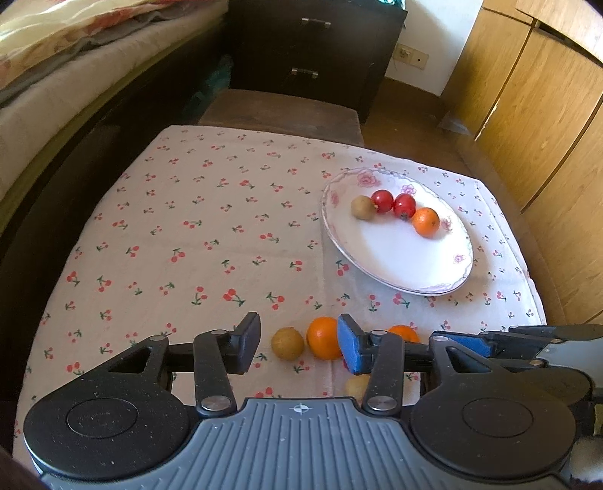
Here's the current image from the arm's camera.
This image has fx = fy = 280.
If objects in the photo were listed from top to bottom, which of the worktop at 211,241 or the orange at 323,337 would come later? the orange
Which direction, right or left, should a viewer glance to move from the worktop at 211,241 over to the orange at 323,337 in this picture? right
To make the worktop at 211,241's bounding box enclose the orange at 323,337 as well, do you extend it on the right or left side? right
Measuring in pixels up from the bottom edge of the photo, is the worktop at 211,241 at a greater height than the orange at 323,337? yes
